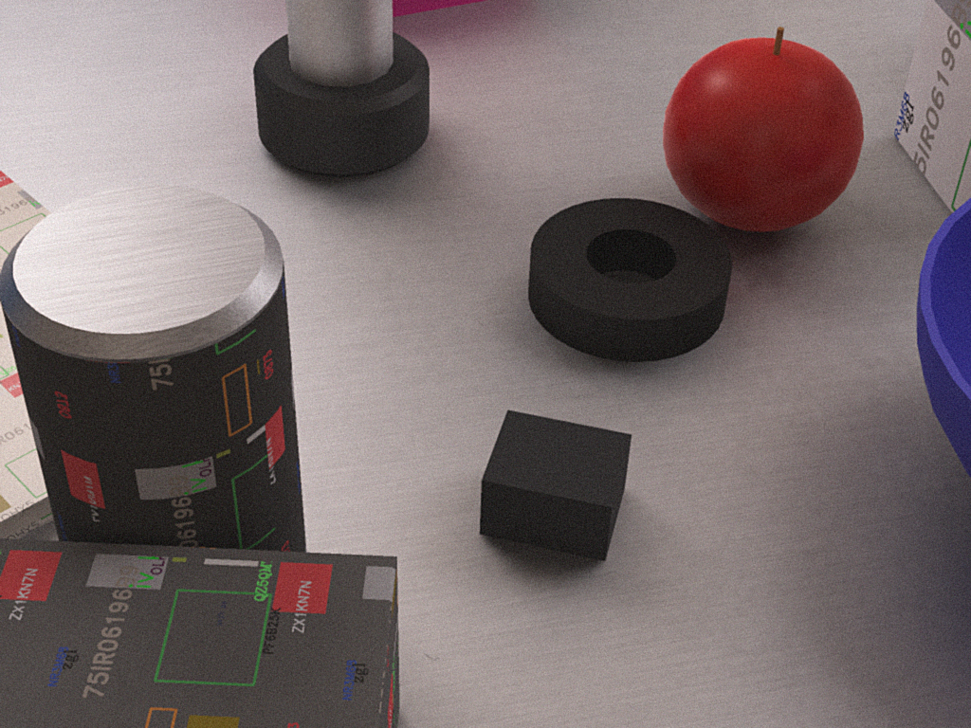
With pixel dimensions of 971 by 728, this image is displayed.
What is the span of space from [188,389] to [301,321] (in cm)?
18.7

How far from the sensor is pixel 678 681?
0.404 m

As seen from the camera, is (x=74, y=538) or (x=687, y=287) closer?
(x=74, y=538)

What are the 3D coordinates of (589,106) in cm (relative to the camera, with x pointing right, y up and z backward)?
(4.5, 11.1, -63.2)

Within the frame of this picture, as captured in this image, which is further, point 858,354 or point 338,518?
point 858,354

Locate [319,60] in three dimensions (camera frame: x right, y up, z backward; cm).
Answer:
(-6.4, 11.7, -56.5)

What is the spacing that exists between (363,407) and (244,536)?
11.9cm

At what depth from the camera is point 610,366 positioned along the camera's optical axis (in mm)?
503

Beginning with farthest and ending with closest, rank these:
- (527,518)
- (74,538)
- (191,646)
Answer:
1. (527,518)
2. (74,538)
3. (191,646)

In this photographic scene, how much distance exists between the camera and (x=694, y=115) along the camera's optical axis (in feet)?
1.743

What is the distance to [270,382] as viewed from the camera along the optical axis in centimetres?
35.1

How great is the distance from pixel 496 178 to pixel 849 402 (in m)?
0.175

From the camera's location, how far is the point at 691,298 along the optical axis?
50.3 cm

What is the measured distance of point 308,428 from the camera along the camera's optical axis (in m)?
0.476

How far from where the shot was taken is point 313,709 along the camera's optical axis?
0.320 metres

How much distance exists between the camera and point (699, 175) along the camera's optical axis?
53.5 cm

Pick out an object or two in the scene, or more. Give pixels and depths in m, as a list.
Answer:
- can [158, 371]: 0.325 m

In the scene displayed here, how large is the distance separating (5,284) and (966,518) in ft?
0.961
